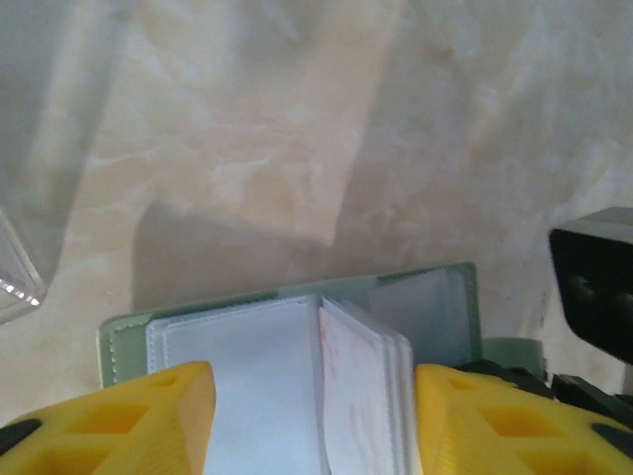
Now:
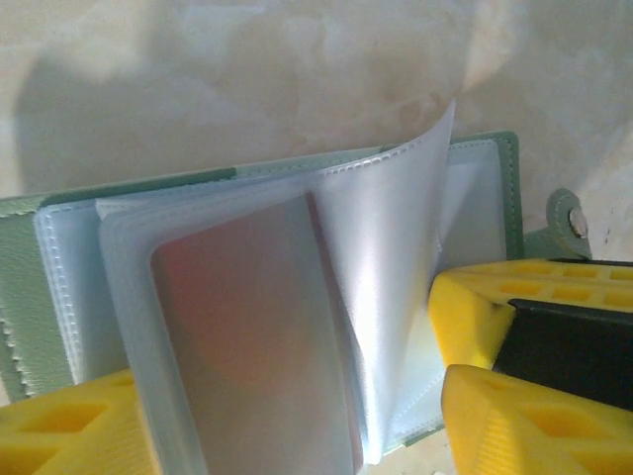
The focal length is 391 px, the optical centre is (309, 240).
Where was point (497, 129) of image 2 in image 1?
[444, 224]
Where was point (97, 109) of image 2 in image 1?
[155, 243]
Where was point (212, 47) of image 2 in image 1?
[233, 191]
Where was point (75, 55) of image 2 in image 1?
[142, 208]
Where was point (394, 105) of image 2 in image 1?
[364, 216]
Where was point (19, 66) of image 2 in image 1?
[105, 220]
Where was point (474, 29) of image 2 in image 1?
[419, 154]
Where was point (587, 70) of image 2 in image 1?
[509, 173]
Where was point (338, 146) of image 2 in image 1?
[325, 251]
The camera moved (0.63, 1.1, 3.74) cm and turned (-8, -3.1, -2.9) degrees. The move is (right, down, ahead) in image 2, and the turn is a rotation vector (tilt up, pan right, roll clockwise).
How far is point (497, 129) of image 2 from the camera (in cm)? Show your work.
Match in image 1: (444, 224)
Lens distortion: small
Corrected for the turn = (444, 224) rotated by (8, 3.1, 2.9) degrees = (472, 175)
Parallax in y = 175 - 129 = 46 px
Pixels from centre = 175 - 240 = -65 px
Depth = (focal length × move down - pixels from centre × move ahead) / parallax = (391 × 1.1 - (-65) × 3.74) / 46 = (430.1 - (-243.1)) / 46 = 673.2 / 46 = 14.6 cm
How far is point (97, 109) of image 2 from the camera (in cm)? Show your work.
Match in image 1: (155, 243)
Lens distortion: small
Corrected for the turn = (155, 243) rotated by (8, 3.1, 2.9) degrees = (179, 181)
Parallax in x = 179 - 97 = 82 px
Pixels from centre = 179 - 309 = -130 px
Depth = (focal length × move right - pixels from centre × move ahead) / parallax = (391 × 0.63 - (-130) × 3.74) / 82 = (246.33 - (-486.2)) / 82 = 732.53 / 82 = 8.9 cm
